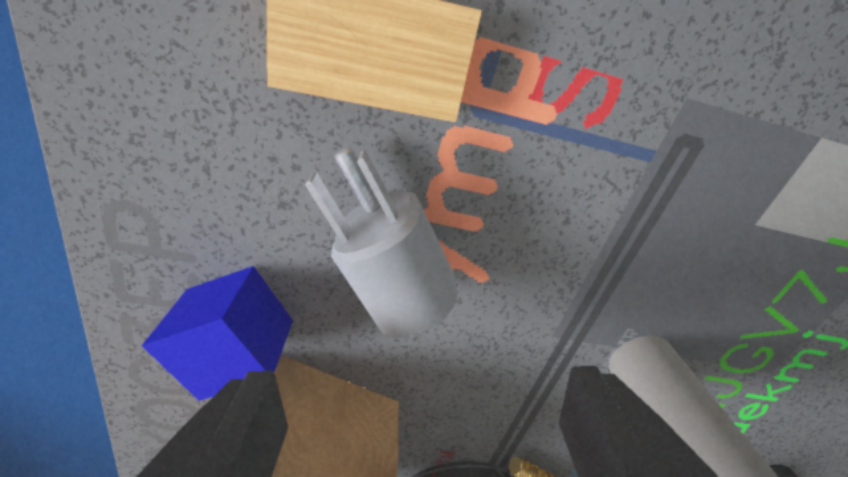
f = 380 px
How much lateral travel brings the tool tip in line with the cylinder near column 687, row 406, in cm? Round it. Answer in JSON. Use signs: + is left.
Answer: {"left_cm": -8}
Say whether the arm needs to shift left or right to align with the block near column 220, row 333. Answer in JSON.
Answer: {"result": "left"}
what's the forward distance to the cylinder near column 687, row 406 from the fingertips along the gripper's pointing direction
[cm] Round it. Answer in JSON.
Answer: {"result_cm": 2}
